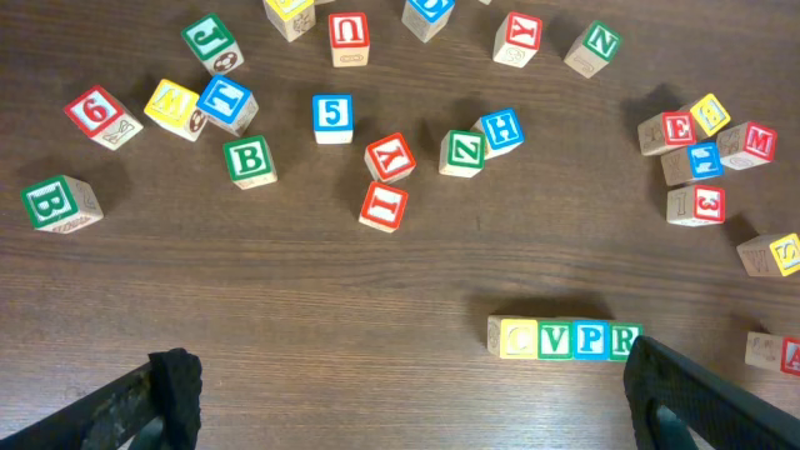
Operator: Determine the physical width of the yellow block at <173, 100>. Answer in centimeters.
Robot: 3.1 centimeters.
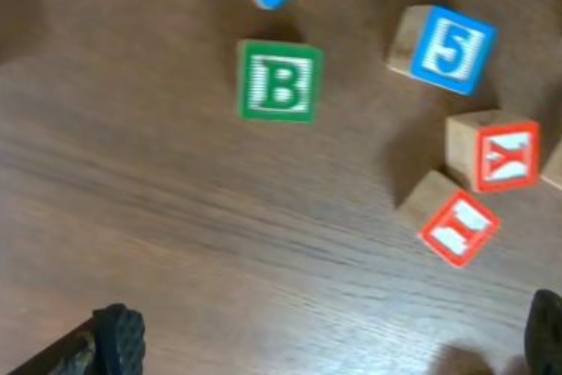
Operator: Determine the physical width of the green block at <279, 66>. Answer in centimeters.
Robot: 3.2 centimeters.
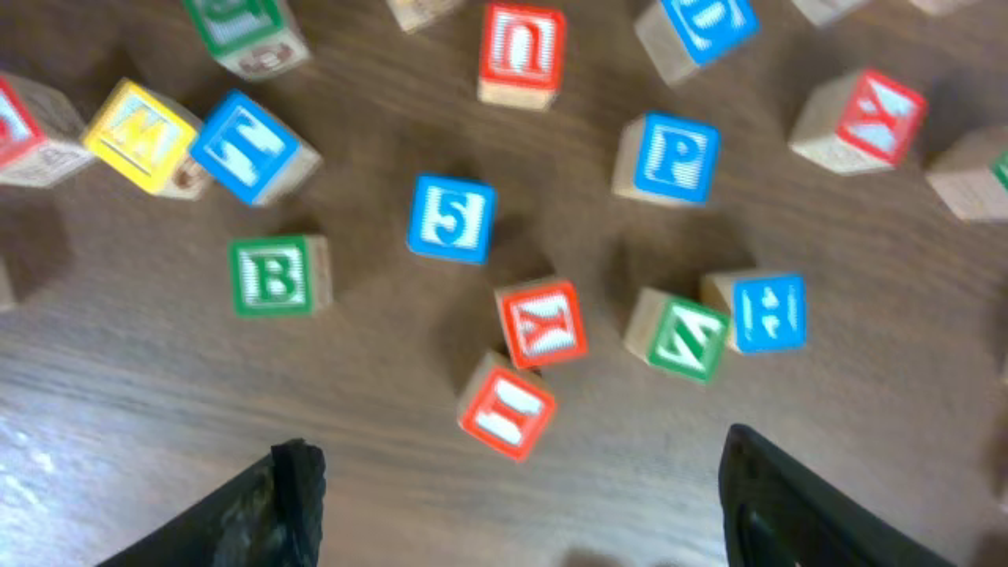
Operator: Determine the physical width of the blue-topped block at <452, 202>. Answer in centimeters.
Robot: 3.1 centimeters.
